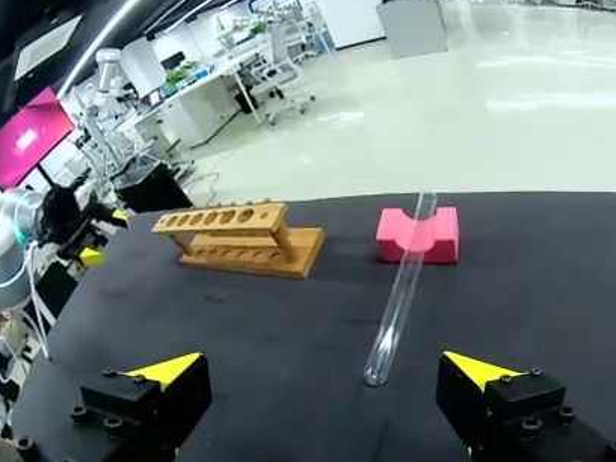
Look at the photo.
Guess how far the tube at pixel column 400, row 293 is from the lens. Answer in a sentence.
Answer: Seen from the camera, the tube at pixel column 400, row 293 lies at a depth of 29 centimeters.
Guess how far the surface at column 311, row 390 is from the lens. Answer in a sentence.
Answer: Seen from the camera, the surface at column 311, row 390 lies at a depth of 26 centimeters.
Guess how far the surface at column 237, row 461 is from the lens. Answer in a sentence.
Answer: Seen from the camera, the surface at column 237, row 461 lies at a depth of 23 centimeters.
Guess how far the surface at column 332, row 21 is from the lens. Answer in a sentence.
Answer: Seen from the camera, the surface at column 332, row 21 lies at a depth of 423 centimeters.
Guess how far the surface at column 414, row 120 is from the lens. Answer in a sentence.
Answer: Seen from the camera, the surface at column 414, row 120 lies at a depth of 216 centimeters.
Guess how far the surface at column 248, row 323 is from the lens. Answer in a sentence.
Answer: Seen from the camera, the surface at column 248, row 323 lies at a depth of 35 centimeters.
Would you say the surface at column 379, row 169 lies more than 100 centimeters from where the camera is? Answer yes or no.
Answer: yes
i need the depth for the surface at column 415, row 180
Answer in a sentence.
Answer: From the lens, the surface at column 415, row 180 is about 168 centimeters away.
